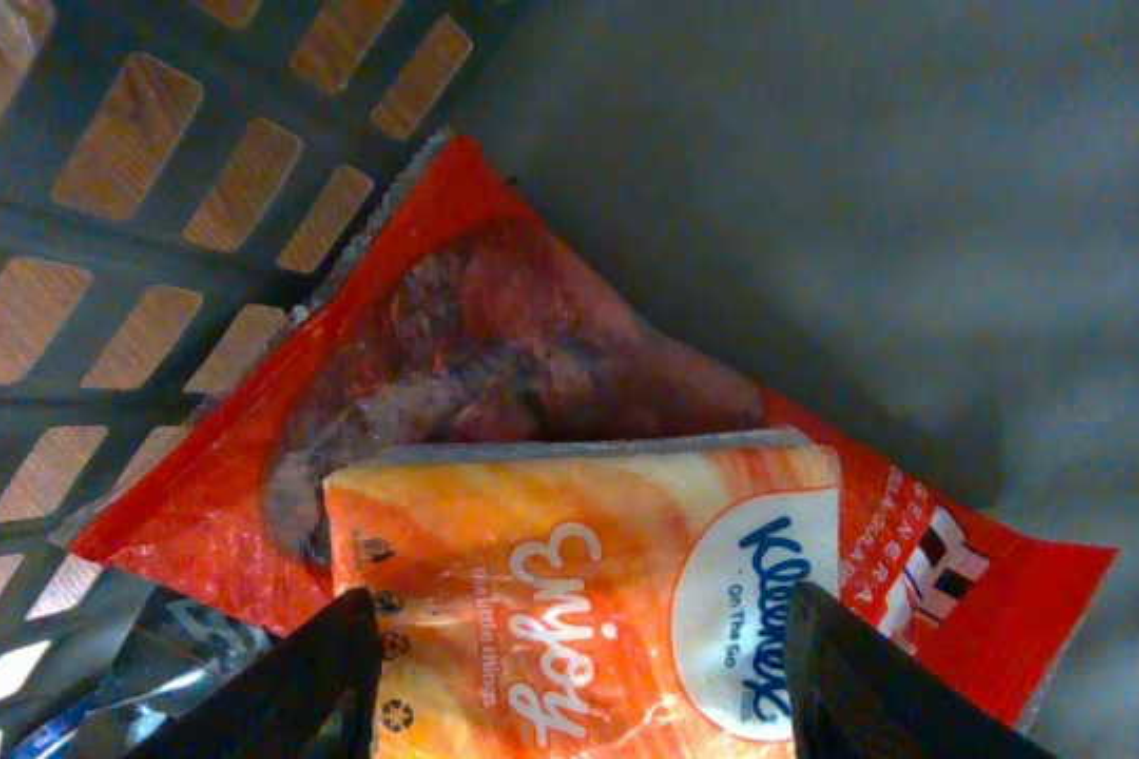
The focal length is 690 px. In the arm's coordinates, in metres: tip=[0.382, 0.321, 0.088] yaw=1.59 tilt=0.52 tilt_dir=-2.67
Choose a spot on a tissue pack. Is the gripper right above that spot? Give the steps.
Tissue pack: at (585, 601)
Spot straight below the gripper: (580, 622)
Error right in the image ≈ 0.002 m
Error up in the image ≈ 0.004 m
Image right, in the arm's axes = (cos(yaw), sin(yaw)) = (cos(1.59), sin(1.59)) = (-0.019, 1.000)
Image up, in the arm's axes = (-sin(yaw), cos(yaw)) = (-1.000, -0.019)
Move = error right × image right + error up × image up = 0.002 × (-0.019, 1.000) + 0.004 × (-1.000, -0.019) = (-0.004, 0.002) m
New position = tip + move = (0.382, 0.321) + (-0.004, 0.002) = (0.378, 0.323) m
Length of the move = √((-0.004)² + 0.002²) = 0.004 m
Lined up (within 0.02 m)? 0.004 < 0.02, so yes
